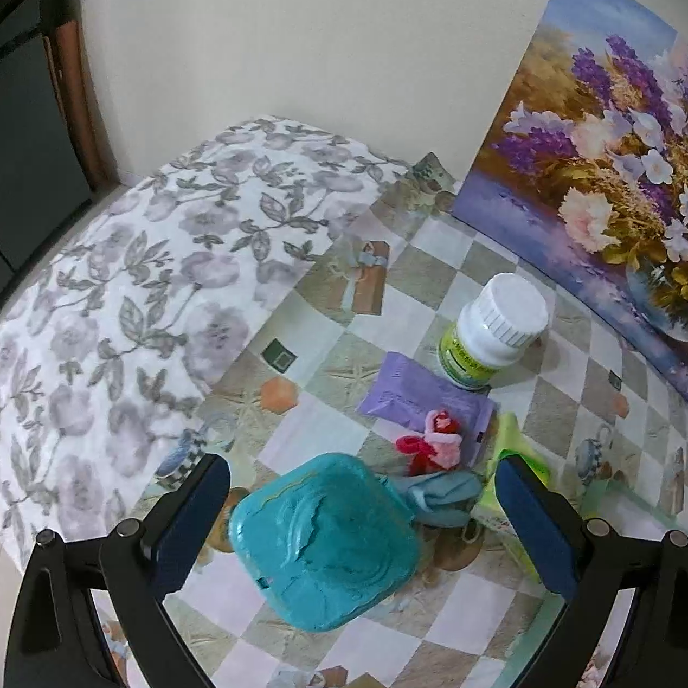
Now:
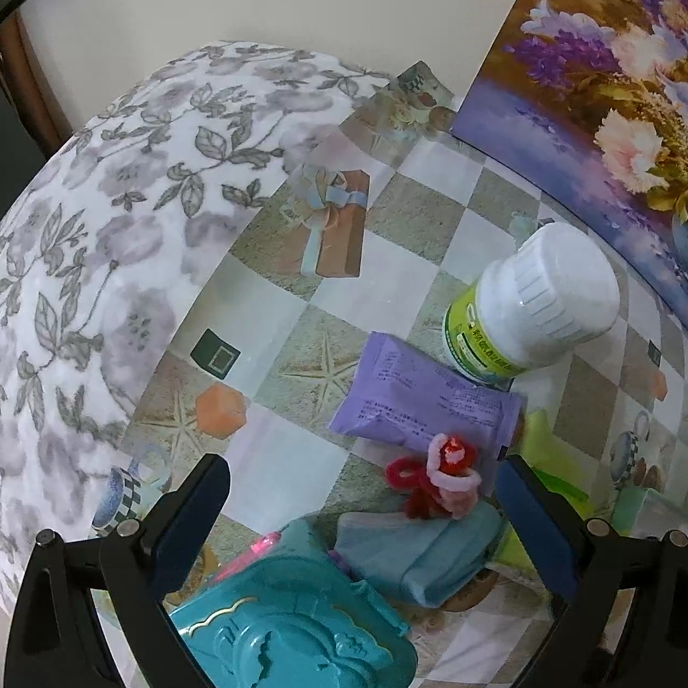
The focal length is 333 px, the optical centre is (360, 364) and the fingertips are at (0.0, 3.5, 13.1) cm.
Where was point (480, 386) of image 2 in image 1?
[463, 390]
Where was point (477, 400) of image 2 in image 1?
[460, 398]
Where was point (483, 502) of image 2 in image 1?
[467, 470]
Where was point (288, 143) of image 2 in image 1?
[331, 216]
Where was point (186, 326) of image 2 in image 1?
[260, 336]
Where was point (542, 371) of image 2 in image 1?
[513, 386]
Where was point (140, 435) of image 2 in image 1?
[214, 406]
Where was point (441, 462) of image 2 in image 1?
[434, 428]
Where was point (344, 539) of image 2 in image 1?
[362, 488]
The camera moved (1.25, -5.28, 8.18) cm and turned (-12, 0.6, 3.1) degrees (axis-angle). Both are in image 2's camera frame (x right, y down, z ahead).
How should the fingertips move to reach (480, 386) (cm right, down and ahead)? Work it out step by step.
Match in image 1: (463, 390)
Lens distortion: small
With the camera's turn undone = (463, 390) rotated by (12, -0.6, -3.1) degrees = (459, 314)
Disparity in y = 314 − 386 = -72 px
Pixels from centre = 314 − 364 = -50 px
Depth = (focal length × move down − pixels from centre × move ahead) ÷ disparity = (333 × (-5.28) − (-50) × 8.18) ÷ (-72) = (-1758.24 − (-409)) ÷ (-72) = -1349.24 ÷ (-72) = 18.7 cm
Right of the camera ≈ 7.1 cm
Down from the camera ≈ 1.3 cm
From the fingertips = (right, down, depth) − fingertips = (7.1, 1.3, 18.7) − (0.0, 3.5, 13.1) = (7.1, -2.2, 5.6) cm
Would the fingertips close on that exact spot? no
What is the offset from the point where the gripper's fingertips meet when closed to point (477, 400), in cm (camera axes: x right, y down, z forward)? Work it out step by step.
Match in image 1: (460, 398)
Lens distortion: small
With the camera's turn undone = (460, 398) rotated by (12, -0.6, -3.1) degrees = (456, 323)
Disparity in y = 323 − 400 = -77 px
Pixels from centre = 323 − 364 = -41 px
Depth = (focal length × move down − pixels from centre × move ahead) ÷ disparity = (333 × (-5.28) − (-41) × 8.18) ÷ (-77) = (-1758.24 − (-335.38)) ÷ (-77) = -1422.86 ÷ (-77) = 18.5 cm
Right of the camera ≈ 6.8 cm
Down from the camera ≈ 2.1 cm
From the fingertips = (right, down, depth) − fingertips = (6.8, 2.1, 18.5) − (0.0, 3.5, 13.1) = (6.8, -1.4, 5.4) cm
Would the fingertips close on that exact spot? no
